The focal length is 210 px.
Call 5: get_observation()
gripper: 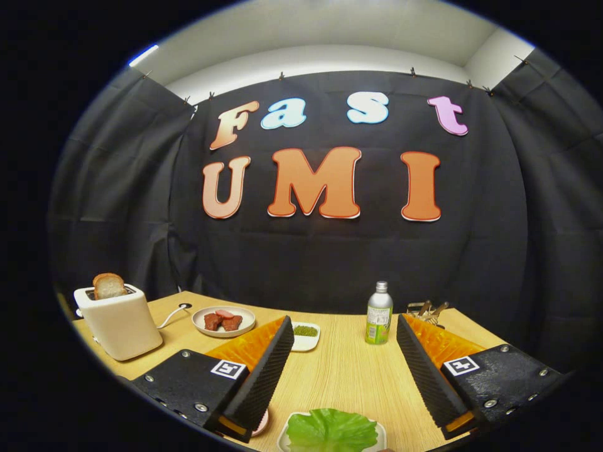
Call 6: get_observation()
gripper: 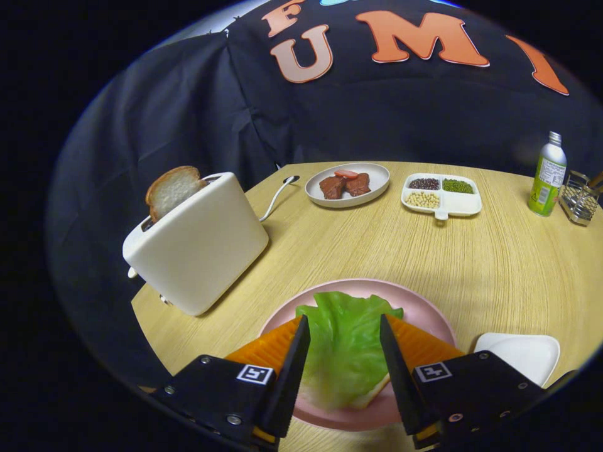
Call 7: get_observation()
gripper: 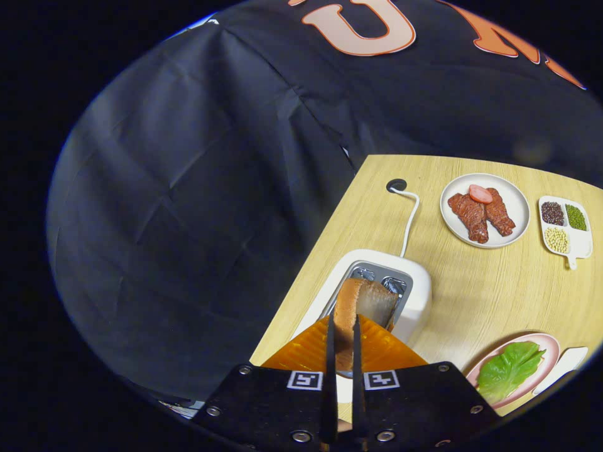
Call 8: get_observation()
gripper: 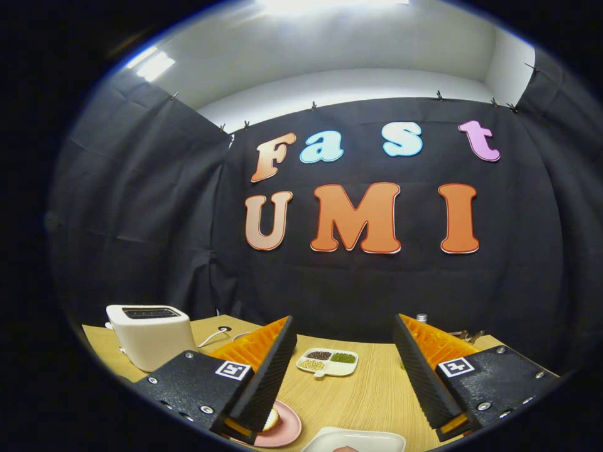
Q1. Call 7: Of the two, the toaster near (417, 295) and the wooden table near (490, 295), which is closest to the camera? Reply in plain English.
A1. The toaster.

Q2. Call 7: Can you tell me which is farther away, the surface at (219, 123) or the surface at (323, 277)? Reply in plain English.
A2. My answer is the surface at (219, 123).

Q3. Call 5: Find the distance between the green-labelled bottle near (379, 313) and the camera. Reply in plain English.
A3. Somewhere near 39.4 cm.

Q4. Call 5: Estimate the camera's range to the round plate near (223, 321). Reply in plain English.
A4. Roughly 51.6 cm.

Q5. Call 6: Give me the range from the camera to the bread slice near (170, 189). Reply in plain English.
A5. I'd say 24.5 cm.

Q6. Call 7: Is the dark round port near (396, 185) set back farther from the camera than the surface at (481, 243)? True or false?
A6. true

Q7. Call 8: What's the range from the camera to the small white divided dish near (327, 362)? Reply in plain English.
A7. Depth: 43.0 cm.

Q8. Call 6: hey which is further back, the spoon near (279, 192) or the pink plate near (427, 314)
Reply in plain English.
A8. I think the spoon.

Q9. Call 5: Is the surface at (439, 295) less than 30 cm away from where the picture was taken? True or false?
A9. false

